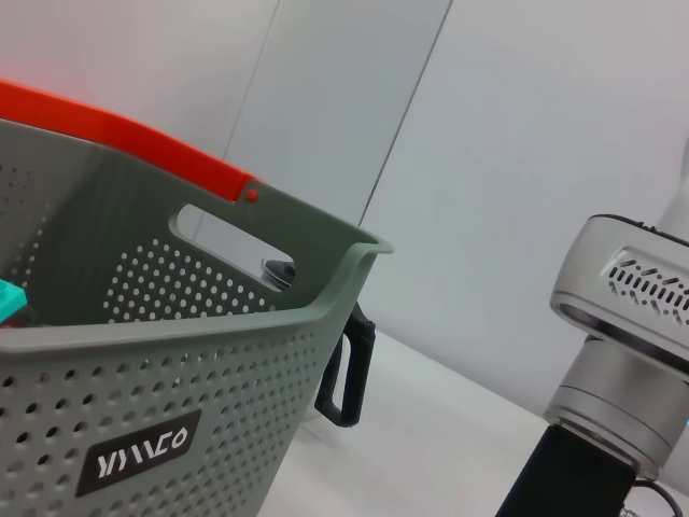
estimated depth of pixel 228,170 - 45.1 centimetres
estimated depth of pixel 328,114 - 76.7 centimetres
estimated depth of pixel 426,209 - 92.6 centimetres
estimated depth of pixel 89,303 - 48.9 centimetres
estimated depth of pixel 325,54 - 71.0 centimetres
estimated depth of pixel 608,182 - 84.0 centimetres
